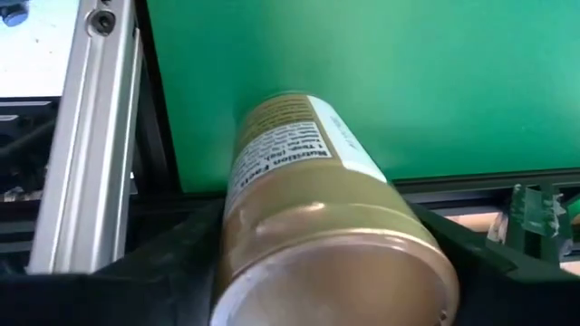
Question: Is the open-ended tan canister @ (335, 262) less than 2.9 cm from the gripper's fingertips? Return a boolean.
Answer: False

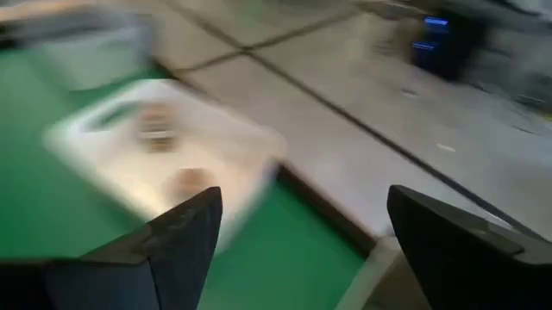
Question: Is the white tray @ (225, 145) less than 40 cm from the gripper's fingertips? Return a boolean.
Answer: True

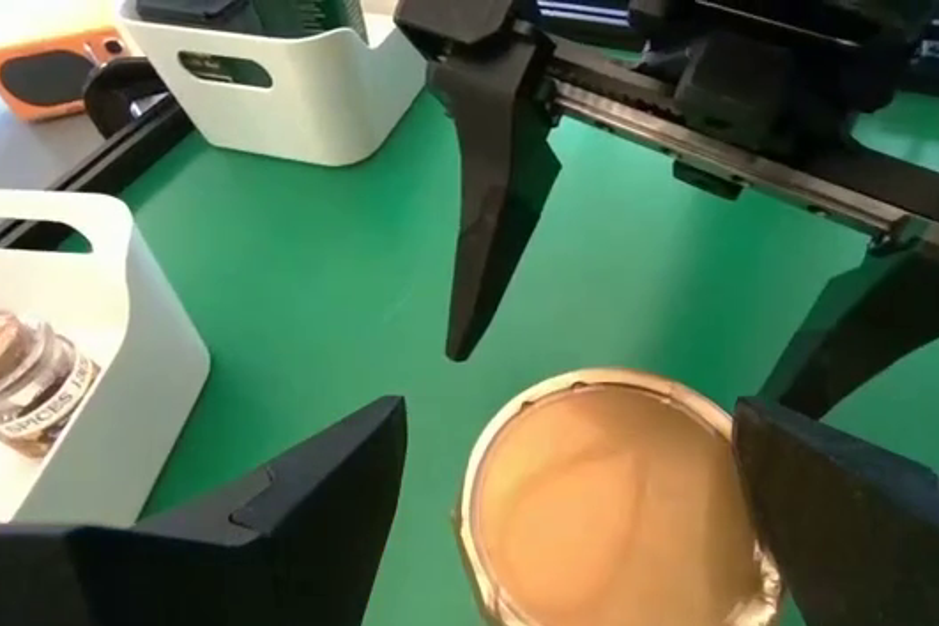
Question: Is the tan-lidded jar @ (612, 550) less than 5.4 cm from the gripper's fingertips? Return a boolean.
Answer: True

